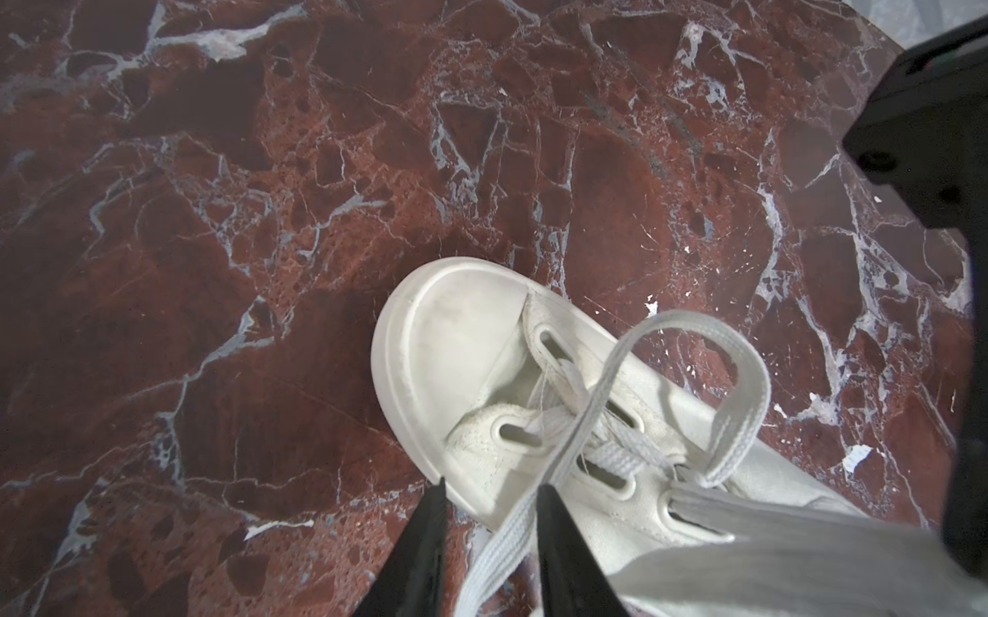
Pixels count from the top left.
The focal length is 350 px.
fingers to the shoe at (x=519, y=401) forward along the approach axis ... 46 millimeters
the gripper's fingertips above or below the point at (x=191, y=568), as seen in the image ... above
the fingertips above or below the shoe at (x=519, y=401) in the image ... below
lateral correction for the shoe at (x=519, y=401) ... right
